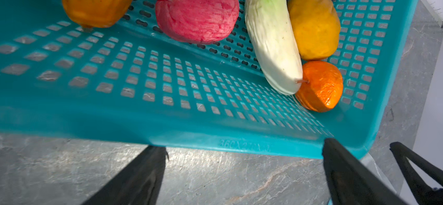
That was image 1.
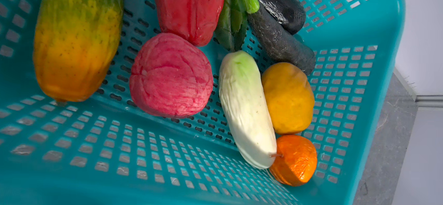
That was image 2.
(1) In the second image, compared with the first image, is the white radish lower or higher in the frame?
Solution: Lower
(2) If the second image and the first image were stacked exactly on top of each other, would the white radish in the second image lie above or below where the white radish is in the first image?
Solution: Below
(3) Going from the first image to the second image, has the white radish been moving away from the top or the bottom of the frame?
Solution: The top
